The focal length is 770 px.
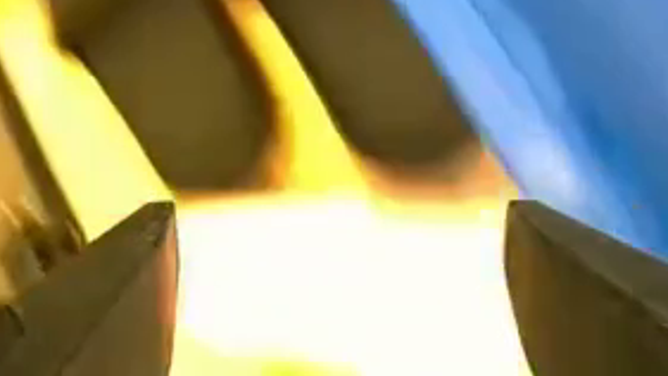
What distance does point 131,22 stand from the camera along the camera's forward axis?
48.7 cm

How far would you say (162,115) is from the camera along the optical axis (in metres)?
0.476

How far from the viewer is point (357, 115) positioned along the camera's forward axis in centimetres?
41.6

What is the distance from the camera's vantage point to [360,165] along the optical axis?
0.424 m

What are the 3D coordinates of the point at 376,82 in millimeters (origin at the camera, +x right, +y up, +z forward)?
(22, 56, 406)

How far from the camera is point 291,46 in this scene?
0.436 metres

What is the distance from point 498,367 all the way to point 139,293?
337 mm

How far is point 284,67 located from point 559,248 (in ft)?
1.222

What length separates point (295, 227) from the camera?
17.62 inches

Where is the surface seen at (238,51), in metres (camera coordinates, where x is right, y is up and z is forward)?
(-0.057, 0.082, 0.458)

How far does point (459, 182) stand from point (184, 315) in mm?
188

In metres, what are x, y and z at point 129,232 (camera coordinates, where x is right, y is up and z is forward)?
(-0.025, -0.005, 0.094)

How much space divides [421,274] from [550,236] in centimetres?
32.1

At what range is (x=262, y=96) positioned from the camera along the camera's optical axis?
17.90 inches

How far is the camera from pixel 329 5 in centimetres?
41.4

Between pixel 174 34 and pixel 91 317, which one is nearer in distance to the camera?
pixel 91 317

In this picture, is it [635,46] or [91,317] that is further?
[635,46]

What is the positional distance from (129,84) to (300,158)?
129 millimetres

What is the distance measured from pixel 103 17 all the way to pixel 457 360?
30.2cm

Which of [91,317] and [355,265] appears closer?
[91,317]

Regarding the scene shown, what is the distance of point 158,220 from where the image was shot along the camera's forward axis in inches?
3.92
